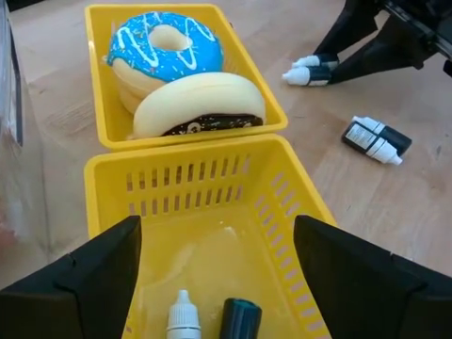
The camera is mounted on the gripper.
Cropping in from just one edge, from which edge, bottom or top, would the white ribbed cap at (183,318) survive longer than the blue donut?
Top.

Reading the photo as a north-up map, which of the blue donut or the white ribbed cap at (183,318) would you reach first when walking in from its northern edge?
The blue donut.

